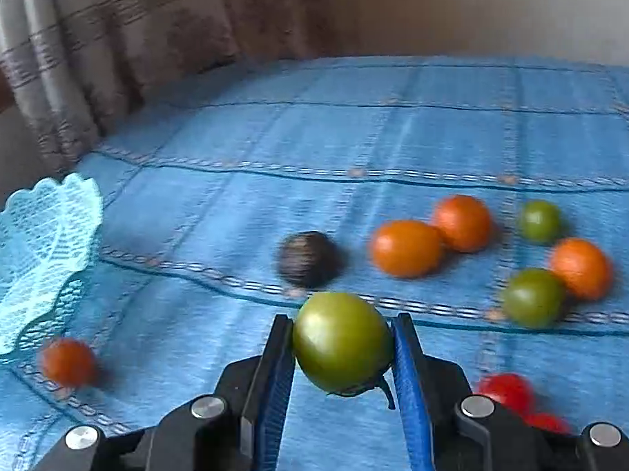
**Question:** Suppose a radar at the camera lens pinged once. Would the echo off the green tomato at <340, 337> arrive before the echo off the dark wrinkled fruit at <310, 259>?
**Answer:** yes

**Question:** If a robot cleared objects in order of distance from the camera, nearest first, would the round orange citrus fruit at <402, 247> be cleared before the green tomato at <340, 337>?
**Answer:** no

